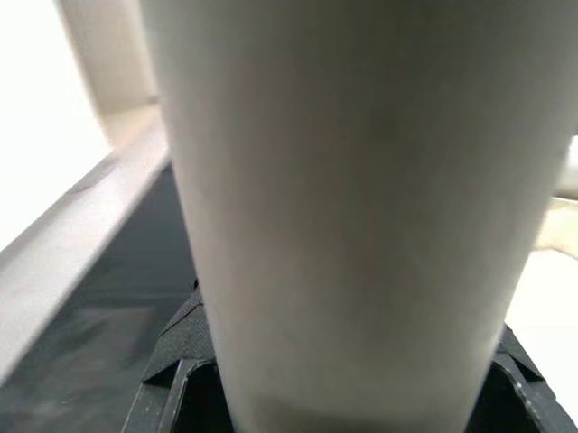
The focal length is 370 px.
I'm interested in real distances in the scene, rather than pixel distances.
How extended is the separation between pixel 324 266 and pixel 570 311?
0.297 metres

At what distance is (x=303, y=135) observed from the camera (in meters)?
0.039

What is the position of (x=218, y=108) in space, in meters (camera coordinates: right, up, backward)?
(-0.008, 0.012, -0.041)

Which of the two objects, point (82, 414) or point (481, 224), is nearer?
point (481, 224)

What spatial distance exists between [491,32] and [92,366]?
0.289 metres

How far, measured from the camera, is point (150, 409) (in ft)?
0.187

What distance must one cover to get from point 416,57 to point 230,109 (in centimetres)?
2.0

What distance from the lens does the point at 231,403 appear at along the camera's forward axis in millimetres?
61

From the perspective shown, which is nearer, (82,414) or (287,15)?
(287,15)

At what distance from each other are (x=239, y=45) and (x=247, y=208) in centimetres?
1.8

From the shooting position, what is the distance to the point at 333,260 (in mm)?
45

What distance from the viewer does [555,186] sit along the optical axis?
1.85 inches

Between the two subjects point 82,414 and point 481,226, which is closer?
point 481,226

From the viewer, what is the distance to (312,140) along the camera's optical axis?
39 mm

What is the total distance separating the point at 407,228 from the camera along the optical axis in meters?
0.042

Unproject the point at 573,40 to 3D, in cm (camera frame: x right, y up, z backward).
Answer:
(3.0, 1.8, -3.8)

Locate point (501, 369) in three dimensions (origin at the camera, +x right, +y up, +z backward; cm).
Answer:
(3.7, -2.7, -6.3)

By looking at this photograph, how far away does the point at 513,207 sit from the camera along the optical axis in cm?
4.3

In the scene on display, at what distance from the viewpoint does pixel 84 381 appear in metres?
0.239

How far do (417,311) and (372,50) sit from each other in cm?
3.3

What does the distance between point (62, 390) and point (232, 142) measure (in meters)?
0.266
